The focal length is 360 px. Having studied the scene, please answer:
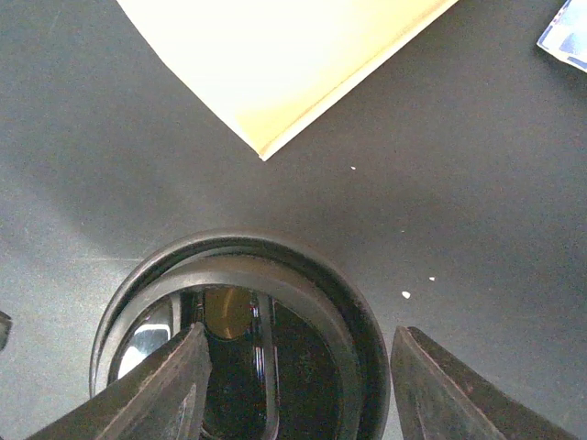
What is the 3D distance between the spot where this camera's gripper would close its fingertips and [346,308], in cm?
1.6

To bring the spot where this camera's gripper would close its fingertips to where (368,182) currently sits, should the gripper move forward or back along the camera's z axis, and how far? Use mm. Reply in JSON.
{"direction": "forward", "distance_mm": 118}

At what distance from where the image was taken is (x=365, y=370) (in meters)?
0.097

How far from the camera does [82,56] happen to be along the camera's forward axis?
239 mm

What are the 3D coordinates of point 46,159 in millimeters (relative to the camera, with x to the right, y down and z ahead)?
(-162, -41, 236)

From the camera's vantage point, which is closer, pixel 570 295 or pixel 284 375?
pixel 284 375

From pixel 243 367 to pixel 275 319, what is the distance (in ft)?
0.052

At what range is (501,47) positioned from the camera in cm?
21.2

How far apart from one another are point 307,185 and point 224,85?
0.272 ft

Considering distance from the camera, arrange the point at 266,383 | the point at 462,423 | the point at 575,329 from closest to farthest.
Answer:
the point at 462,423, the point at 266,383, the point at 575,329

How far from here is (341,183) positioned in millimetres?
215

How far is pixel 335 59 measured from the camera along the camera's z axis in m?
0.220

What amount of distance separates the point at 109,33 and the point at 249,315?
235 mm

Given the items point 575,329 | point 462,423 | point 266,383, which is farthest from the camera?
point 575,329

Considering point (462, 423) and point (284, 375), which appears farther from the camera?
point (284, 375)

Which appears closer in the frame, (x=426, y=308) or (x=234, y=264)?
(x=234, y=264)

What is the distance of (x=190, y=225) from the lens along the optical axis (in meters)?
0.222

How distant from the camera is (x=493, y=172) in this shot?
20.7 centimetres

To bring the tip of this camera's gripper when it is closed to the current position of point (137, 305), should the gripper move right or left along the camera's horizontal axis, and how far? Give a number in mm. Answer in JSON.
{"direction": "left", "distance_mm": 43}

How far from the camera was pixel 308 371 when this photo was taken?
91 millimetres

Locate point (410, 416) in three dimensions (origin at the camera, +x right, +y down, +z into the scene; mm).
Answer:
(30, 48, 87)

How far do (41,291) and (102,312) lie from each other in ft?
0.144

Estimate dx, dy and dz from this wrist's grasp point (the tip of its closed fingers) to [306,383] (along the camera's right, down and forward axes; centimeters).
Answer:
(0.2, 0.8, -0.5)

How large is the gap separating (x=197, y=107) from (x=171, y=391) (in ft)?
0.622

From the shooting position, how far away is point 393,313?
0.677 ft

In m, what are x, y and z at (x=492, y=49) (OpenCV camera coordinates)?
(0.122, -0.103, 0.213)

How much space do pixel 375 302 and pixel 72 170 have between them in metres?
0.209
